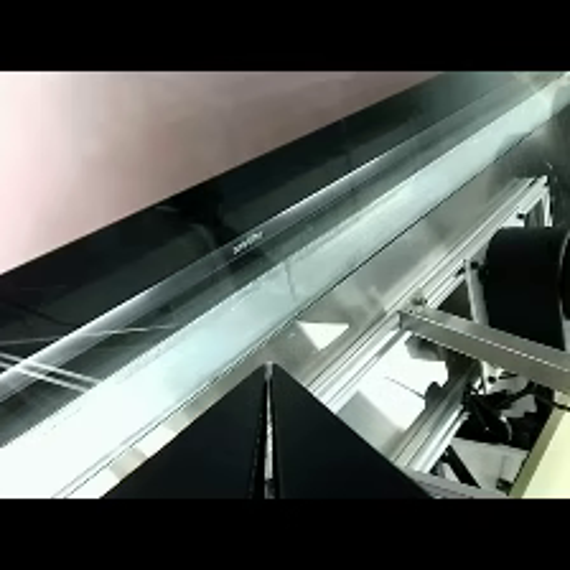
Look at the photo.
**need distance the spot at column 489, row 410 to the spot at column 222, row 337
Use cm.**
34.9

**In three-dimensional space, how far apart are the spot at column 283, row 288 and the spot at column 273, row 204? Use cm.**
5.6

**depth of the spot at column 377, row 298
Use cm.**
49.9

